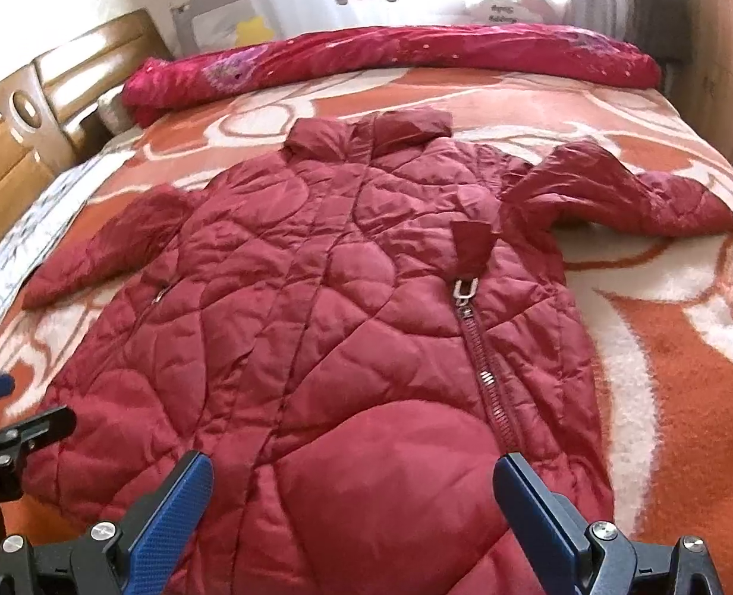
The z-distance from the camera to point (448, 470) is 17.4 centimeters.
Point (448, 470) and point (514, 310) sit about 14.6 centimeters from each other.
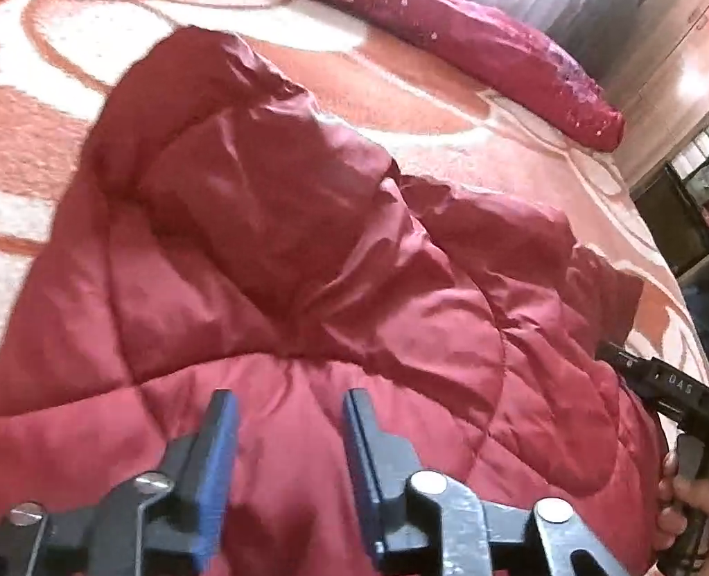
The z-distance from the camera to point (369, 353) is 16.0 centimeters.
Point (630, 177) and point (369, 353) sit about 214.9 centimeters from each other.
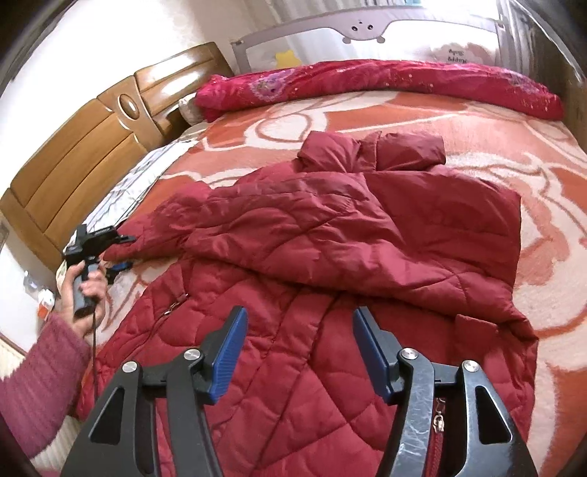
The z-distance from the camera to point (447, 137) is 36.0 centimeters.
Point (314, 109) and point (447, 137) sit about 45.2 centimeters from each other.
